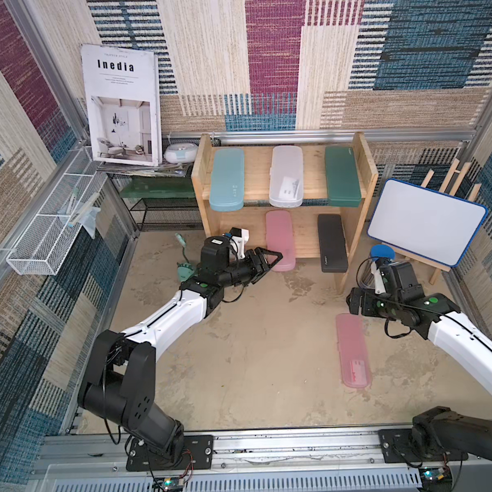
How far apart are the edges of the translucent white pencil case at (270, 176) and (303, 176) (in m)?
0.08
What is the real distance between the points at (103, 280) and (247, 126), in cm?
70.3
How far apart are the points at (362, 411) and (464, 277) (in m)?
0.60
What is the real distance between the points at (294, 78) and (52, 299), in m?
0.87
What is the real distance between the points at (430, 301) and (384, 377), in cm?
37.5
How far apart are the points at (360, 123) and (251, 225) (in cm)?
46.0
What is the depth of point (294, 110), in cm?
91.7
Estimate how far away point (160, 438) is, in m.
0.61
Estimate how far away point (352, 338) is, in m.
0.94
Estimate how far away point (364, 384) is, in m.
0.84
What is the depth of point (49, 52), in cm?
77.4
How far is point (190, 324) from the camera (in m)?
0.60
